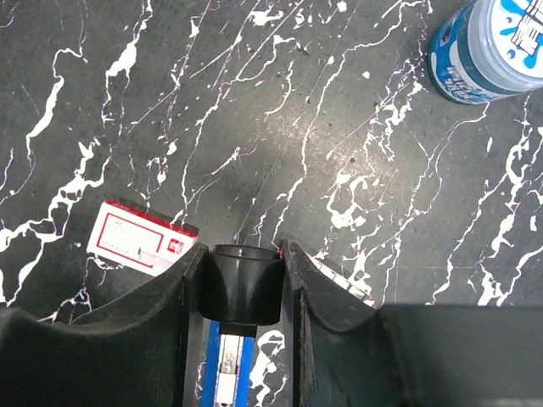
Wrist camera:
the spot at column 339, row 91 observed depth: 259 millimetres
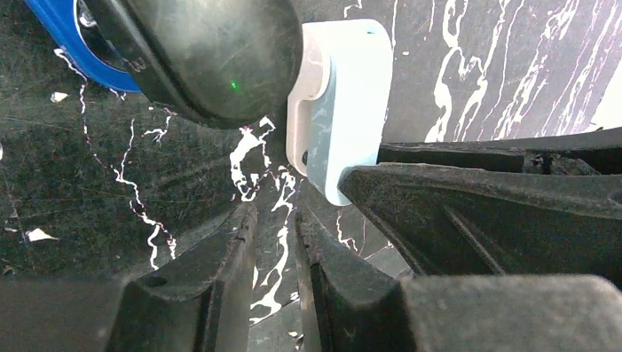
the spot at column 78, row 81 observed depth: 97 millimetres
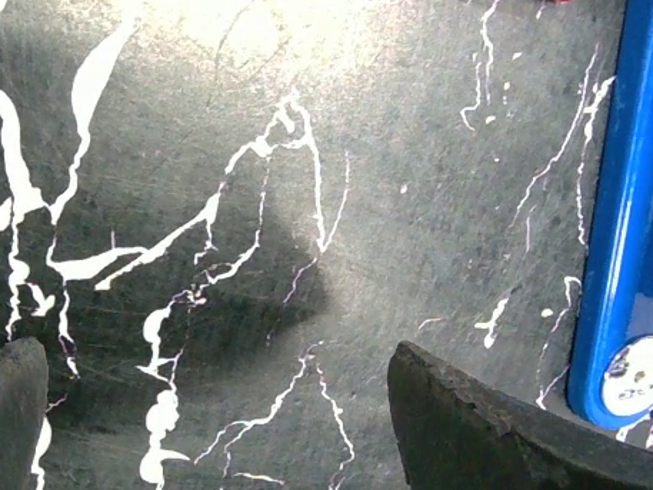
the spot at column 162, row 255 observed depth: 146 millimetres
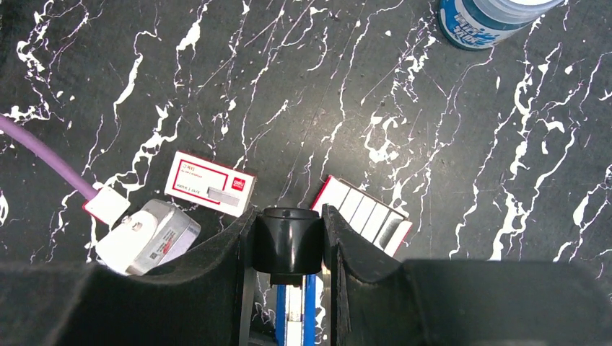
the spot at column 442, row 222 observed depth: 272 millimetres
